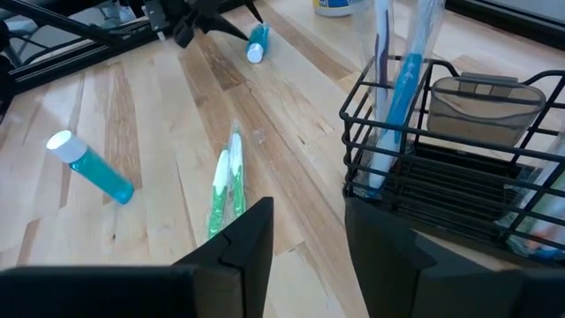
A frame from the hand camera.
How long is the small teal bottle at 73,151, as best you can tell in inches? Reply in plain English.
=> close to 3.6 inches
